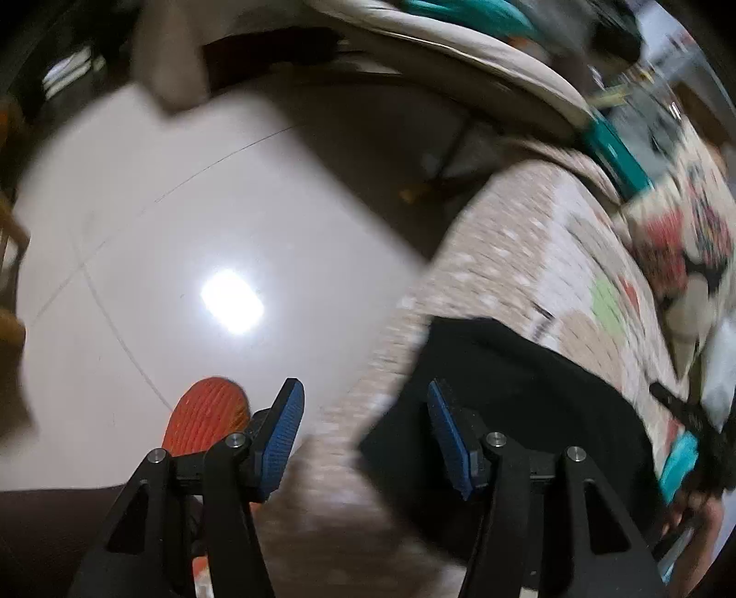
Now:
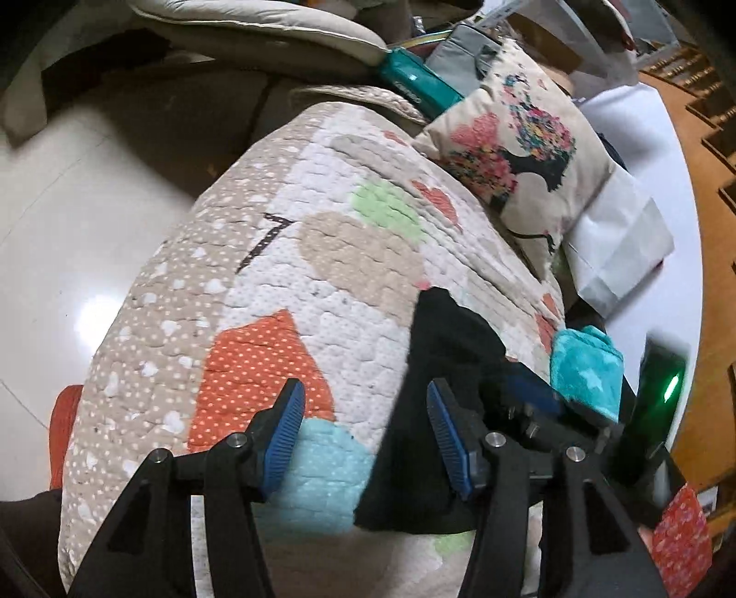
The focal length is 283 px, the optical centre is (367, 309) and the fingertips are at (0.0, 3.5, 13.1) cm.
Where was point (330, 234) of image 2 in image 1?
[578, 337]
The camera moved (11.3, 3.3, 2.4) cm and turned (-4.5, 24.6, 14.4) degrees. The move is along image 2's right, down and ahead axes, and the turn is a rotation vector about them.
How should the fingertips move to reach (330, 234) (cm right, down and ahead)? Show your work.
Match in image 1: (578, 337)
Lens distortion: too large to triangulate
Depth by eye ≈ 22.5 cm
Right of the camera = (x − centre x) × depth ÷ focal length = (330 − 367) × 22.5 ÷ 283 = -2.9 cm
Down from the camera = (y − centre y) × depth ÷ focal length = (234 − 309) × 22.5 ÷ 283 = -6.0 cm
Offset = (right, down, depth) − fingertips = (-2.9, -6.0, 22.5) − (0.0, 3.5, 13.1) = (-2.9, -9.5, 9.4) cm
Would closing now pinch that exact spot? no
